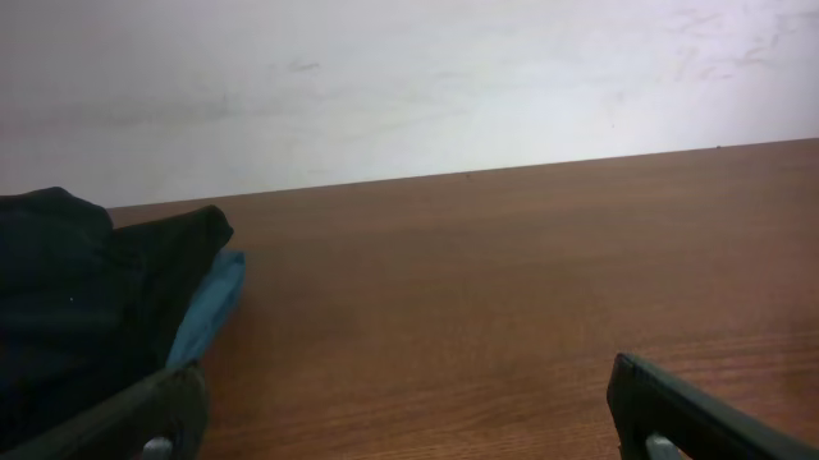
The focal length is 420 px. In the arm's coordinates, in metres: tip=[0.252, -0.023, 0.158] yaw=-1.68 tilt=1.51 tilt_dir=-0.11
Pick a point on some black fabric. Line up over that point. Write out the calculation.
Black fabric: at (100, 281)
Going straight down, the gripper lands: below the picture
Gap right in the picture ≈ -0.154 m
Gap up in the picture ≈ 0.098 m
Picture right, in the arm's axes = (cos(yaw), sin(yaw)) = (cos(-1.68), sin(-1.68)) = (-0.109, -0.994)
Picture up, in the arm's axes = (-sin(yaw), cos(yaw)) = (0.994, -0.109)
Move = gap right * picture right + gap up * picture up = -0.154 * (-0.109, -0.994) + 0.098 * (0.994, -0.109) = (0.114, 0.142) m
New position = tip + move = (0.252, -0.023) + (0.114, 0.142) = (0.366, 0.119) m
Distance to move = sqrt(0.114^2 + 0.142^2) = 0.182 m
Lined up to begin with (within 0.02 m)? 0.182 >= 0.02, so no
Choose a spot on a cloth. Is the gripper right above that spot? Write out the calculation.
Cloth: at (214, 300)
Going straight down, the gripper lands: below the picture
Gap right in the picture ≈ -0.173 m
Gap up in the picture ≈ 0.211 m
Picture right, in the arm's axes = (cos(yaw), sin(yaw)) = (cos(-1.68), sin(-1.68)) = (-0.109, -0.994)
Picture up, in the arm's axes = (-sin(yaw), cos(yaw)) = (0.994, -0.109)
Move = gap right * picture right + gap up * picture up = -0.173 * (-0.109, -0.994) + 0.211 * (0.994, -0.109) = (0.229, 0.149) m
New position = tip + move = (0.252, -0.023) + (0.229, 0.149) = (0.481, 0.126) m
Distance to move = sqrt(0.229^2 + 0.149^2) = 0.273 m
Lined up (within 0.02 m)? 0.273 >= 0.02, so no
